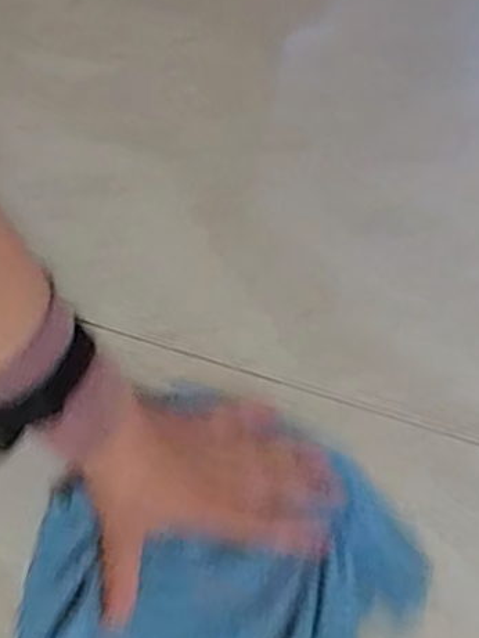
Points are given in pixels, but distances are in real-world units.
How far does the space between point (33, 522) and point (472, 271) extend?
0.380 metres

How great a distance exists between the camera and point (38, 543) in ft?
1.660

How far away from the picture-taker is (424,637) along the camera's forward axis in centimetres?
51.4

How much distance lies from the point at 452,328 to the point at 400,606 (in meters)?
0.200

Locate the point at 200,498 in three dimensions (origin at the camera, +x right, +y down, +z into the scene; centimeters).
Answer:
(-2.7, 11.1, 51.7)

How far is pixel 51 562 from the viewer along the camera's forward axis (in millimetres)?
500

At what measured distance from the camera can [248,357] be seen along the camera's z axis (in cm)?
59.7

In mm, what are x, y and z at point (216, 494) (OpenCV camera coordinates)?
(-17, 109, 520)

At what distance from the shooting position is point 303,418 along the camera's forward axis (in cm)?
58.0

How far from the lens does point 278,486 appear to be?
0.530 m

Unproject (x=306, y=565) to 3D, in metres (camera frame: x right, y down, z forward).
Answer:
(0.039, 0.148, 0.515)

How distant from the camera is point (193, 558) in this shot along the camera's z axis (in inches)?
19.90

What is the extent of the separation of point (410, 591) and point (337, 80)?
1.468 ft

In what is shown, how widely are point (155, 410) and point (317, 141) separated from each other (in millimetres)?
308

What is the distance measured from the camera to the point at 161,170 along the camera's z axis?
26.55 inches

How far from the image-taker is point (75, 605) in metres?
0.491
